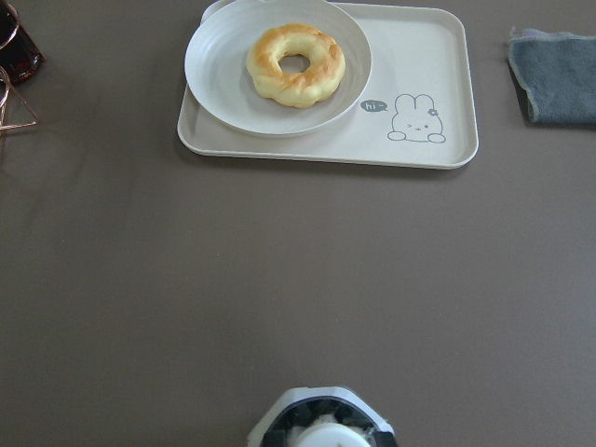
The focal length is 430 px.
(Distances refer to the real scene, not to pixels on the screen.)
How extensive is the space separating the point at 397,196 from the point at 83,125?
1.100ft

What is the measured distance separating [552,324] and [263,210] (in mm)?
277

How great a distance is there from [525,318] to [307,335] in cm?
19.1

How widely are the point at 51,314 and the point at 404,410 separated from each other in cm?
31.0

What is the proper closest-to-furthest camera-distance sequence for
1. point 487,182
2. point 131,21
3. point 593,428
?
1. point 593,428
2. point 487,182
3. point 131,21

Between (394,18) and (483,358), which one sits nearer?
(483,358)

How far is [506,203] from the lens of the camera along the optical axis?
0.422 metres

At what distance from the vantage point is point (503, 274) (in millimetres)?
393

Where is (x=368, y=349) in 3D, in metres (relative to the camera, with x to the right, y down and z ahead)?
(0.059, 0.105, 0.366)

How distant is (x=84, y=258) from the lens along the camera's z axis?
398mm

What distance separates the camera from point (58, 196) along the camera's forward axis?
1.391 feet

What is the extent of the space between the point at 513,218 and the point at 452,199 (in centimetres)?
6.0

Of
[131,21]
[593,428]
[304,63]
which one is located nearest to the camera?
[593,428]

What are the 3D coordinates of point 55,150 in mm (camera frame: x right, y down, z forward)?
(-250, -78, 445)

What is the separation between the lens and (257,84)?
17.63 inches

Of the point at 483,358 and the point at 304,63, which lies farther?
the point at 304,63

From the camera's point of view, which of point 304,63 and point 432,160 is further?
point 304,63

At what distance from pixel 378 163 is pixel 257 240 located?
14.4cm

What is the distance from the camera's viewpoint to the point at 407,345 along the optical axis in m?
0.367

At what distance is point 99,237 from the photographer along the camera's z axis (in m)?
0.406

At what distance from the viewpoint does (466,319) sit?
1.236ft

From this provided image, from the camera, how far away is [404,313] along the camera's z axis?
379 mm

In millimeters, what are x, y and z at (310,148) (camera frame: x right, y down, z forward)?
(12, -79, 443)
